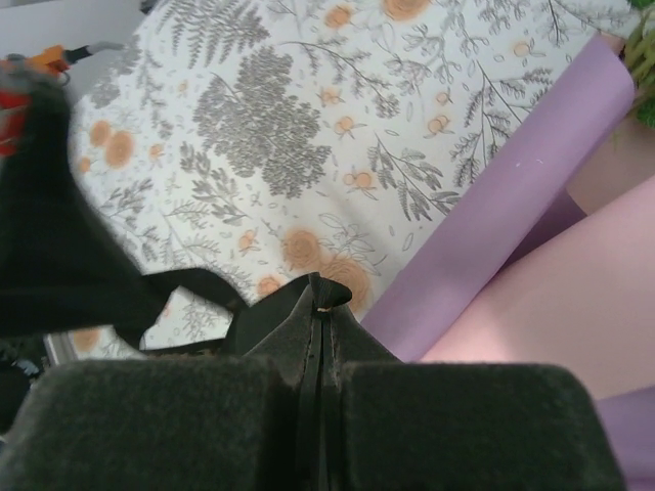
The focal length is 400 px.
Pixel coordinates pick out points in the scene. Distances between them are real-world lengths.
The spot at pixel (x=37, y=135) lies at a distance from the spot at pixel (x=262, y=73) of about 246 millimetres.
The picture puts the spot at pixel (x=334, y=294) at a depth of 132 millimetres.
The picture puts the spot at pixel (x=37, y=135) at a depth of 126 millimetres.
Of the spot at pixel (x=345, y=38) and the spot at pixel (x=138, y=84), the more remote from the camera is the spot at pixel (x=138, y=84).
